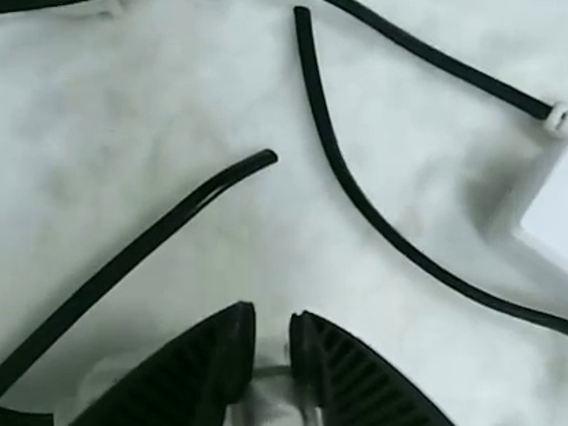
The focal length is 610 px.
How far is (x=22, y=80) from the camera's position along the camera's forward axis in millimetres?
175

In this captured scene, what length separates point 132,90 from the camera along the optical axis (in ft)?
0.575

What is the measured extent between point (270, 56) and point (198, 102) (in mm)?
25

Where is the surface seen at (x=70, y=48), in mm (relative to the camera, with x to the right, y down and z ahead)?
(-59, -45, 176)

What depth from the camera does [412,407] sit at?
0.336 feet

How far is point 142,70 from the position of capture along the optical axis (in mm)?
176

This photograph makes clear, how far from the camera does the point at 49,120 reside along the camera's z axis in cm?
17.4

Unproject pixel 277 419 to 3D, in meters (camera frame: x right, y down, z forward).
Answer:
(-0.001, 0.040, 0.117)

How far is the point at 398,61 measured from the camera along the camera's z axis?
0.179 meters

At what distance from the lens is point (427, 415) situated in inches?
3.95

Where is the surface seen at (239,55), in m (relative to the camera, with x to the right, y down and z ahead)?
(-0.013, -0.045, 0.178)

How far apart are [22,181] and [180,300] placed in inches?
2.12

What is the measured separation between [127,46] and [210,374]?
10.5 cm

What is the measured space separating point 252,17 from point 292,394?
0.360 feet

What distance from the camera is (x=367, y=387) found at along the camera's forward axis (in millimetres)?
107

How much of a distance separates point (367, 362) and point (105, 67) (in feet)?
0.369

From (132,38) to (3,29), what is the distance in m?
0.035

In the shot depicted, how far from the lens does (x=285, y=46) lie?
179 mm
